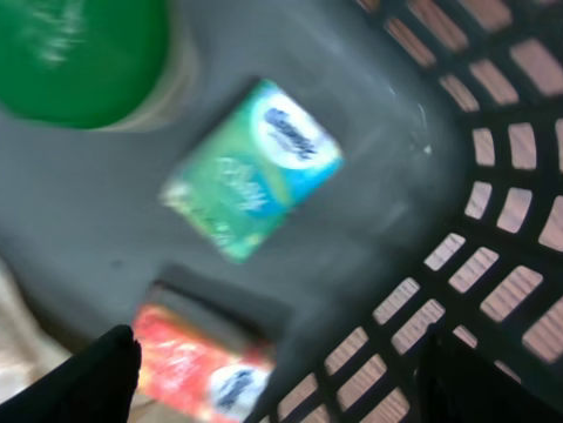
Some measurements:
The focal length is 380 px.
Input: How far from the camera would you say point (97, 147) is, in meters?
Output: 0.195 meters
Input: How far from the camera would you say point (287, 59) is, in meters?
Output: 0.192 meters
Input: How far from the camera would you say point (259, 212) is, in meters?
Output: 0.176 meters
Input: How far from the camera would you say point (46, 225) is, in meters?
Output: 0.201 meters
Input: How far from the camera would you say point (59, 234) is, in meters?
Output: 0.203 meters
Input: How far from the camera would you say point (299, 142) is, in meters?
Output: 0.173 meters
